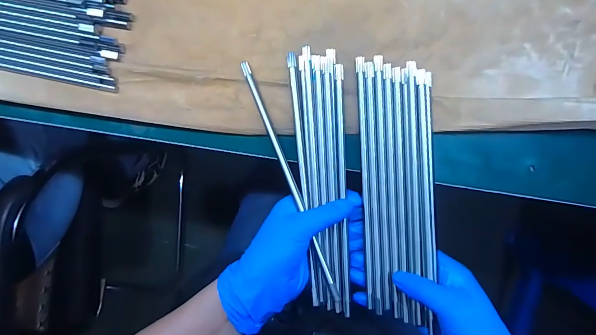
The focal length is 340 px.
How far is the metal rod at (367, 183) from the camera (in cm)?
32.6
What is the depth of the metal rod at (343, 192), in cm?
32.4
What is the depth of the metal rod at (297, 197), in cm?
32.0
